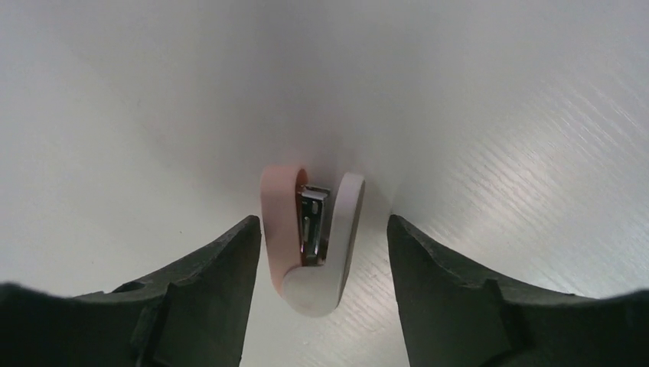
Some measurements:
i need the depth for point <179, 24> Its depth is about 14.0 centimeters.
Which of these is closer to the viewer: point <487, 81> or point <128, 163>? The closer one is point <487, 81>.
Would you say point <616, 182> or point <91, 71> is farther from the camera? Point <91, 71>.
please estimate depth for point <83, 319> Looks like 4.4 centimeters.
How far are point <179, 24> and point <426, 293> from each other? roughly 14.3 centimeters
